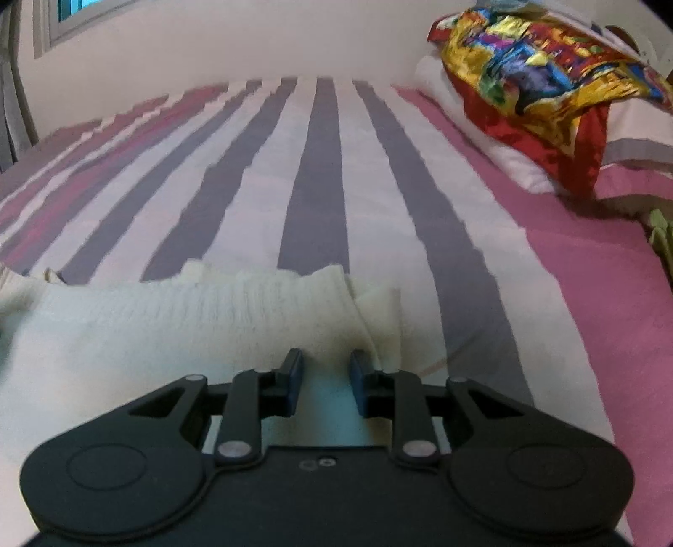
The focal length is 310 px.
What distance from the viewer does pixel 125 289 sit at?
7.17 inches

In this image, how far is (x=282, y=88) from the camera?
65.6cm

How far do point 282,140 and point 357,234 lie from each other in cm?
23.3

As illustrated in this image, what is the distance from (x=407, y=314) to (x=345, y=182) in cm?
16.9

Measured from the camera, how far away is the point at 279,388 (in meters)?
0.095

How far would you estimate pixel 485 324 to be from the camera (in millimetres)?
175

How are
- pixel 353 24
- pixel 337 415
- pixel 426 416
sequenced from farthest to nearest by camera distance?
pixel 353 24 > pixel 337 415 > pixel 426 416

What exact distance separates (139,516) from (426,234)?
0.799 feet

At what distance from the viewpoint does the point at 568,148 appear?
259 millimetres

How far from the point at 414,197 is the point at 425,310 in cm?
13.9

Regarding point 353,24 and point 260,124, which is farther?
point 353,24

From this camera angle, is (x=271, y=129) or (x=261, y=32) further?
(x=261, y=32)

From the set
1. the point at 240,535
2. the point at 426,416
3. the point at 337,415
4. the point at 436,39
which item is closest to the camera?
the point at 240,535

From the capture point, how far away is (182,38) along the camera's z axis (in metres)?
0.649

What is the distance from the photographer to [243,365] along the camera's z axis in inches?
5.28

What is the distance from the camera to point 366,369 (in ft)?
0.361

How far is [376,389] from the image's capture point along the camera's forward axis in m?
0.095

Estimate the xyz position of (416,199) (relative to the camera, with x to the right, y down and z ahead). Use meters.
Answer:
(0.080, -0.080, 0.276)

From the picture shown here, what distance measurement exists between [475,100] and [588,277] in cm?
29.1

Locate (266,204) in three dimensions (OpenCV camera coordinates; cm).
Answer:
(-5.7, -7.0, 26.3)

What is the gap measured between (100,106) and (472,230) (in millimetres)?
1200

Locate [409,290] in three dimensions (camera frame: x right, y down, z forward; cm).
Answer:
(5.0, 0.4, 19.3)
